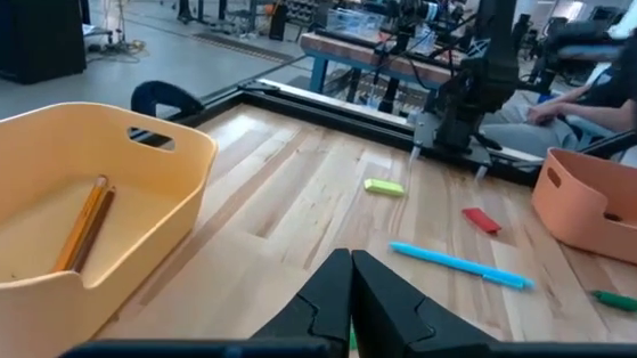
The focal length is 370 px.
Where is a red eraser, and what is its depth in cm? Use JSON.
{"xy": [475, 216], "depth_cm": 44.8}
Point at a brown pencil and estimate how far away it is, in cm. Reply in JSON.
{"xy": [67, 253], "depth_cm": 26.5}
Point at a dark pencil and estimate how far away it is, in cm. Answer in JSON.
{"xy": [94, 230], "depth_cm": 29.3}
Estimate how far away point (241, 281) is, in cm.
28.7
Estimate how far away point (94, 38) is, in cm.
344.3
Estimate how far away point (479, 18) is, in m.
0.531
